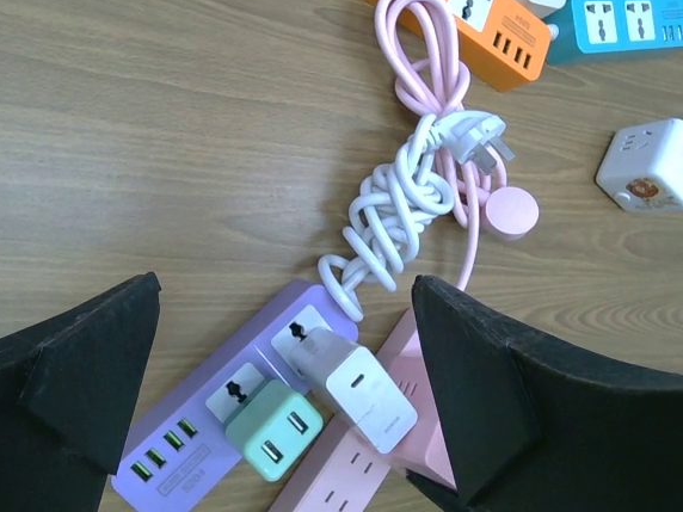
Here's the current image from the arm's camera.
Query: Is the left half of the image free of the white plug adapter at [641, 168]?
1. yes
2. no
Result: 1
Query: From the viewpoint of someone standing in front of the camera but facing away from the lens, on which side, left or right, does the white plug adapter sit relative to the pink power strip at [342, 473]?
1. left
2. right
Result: 2
